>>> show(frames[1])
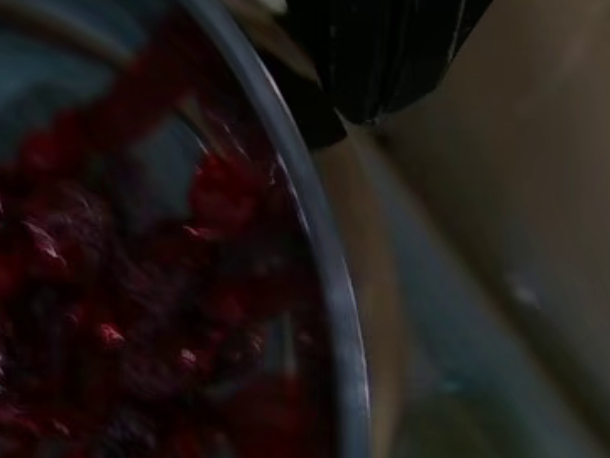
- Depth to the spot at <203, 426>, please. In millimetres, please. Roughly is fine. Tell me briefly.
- The spot at <203, 426> sits about 138 mm away.
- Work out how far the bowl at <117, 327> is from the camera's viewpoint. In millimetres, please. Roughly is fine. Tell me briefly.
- Approximately 139 mm.
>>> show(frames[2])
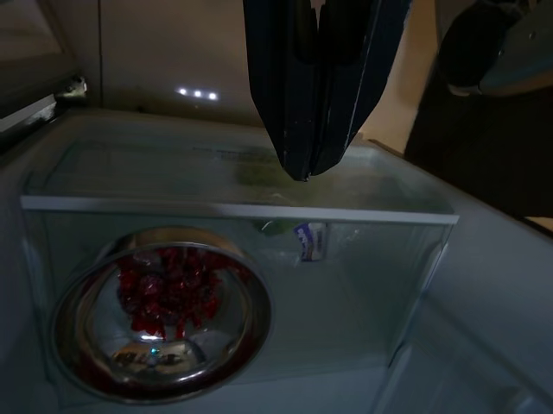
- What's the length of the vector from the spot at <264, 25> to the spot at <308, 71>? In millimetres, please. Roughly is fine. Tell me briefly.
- They're about 12 mm apart.
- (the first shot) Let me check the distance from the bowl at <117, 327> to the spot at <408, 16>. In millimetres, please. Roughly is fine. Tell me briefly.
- Somewhere around 92 mm.
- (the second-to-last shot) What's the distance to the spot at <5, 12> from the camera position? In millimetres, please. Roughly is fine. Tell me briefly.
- The spot at <5, 12> sits about 135 mm away.
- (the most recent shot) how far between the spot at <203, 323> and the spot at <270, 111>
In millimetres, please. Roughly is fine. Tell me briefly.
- Around 355 mm.
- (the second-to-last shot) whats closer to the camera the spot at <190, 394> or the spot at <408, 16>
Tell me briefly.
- I'd say the spot at <408, 16>.
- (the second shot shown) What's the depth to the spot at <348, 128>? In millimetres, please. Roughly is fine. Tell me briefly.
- It's roughly 84 mm from the lens.
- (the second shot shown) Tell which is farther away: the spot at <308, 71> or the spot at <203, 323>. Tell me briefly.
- The spot at <203, 323>.
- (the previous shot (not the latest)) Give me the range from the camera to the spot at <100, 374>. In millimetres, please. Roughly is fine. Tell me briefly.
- Looks like 144 mm.
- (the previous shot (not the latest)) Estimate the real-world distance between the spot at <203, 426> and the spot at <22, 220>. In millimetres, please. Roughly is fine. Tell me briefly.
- They're about 58 mm apart.
